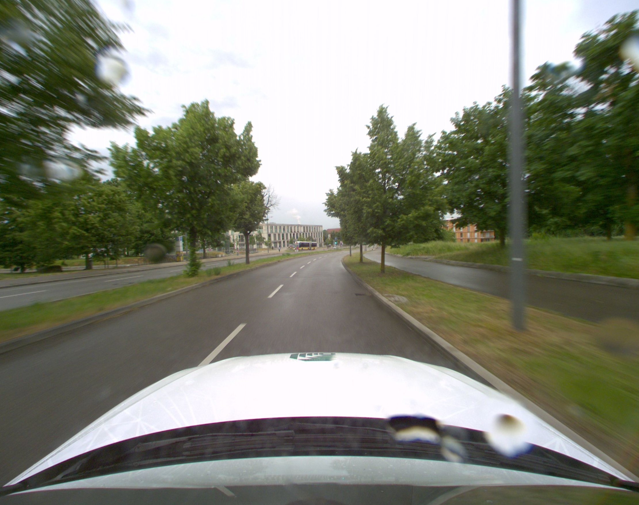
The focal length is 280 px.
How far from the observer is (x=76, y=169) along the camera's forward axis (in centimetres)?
519

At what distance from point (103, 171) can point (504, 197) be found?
1760 cm

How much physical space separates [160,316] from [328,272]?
438 inches

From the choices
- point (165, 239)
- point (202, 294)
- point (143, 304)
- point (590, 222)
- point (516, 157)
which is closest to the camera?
point (516, 157)

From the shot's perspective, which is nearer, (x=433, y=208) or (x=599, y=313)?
(x=599, y=313)

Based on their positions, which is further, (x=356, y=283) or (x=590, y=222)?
(x=590, y=222)

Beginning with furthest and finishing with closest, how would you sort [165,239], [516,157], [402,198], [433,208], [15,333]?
[165,239] > [402,198] > [433,208] > [15,333] > [516,157]

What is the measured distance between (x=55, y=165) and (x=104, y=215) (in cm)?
2213

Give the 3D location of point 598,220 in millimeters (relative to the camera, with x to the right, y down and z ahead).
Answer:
(18410, -2116, 19169)

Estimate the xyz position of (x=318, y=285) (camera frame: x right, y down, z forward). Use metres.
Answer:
(-0.06, 1.31, 11.39)

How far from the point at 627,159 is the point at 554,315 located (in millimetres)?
9142

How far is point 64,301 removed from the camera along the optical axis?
25.5 ft

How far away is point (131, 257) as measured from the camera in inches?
1550

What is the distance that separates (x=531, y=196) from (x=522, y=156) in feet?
40.9

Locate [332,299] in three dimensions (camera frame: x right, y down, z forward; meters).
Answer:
(0.36, 1.37, 8.37)

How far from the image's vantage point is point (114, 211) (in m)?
23.4

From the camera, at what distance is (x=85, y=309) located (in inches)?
249

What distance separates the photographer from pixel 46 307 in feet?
23.1

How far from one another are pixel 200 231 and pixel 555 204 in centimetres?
1729

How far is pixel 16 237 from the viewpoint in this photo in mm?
23511

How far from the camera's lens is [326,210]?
2325 centimetres

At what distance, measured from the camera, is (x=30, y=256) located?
2445 centimetres

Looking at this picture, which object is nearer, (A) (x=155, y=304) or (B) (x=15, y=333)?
(B) (x=15, y=333)
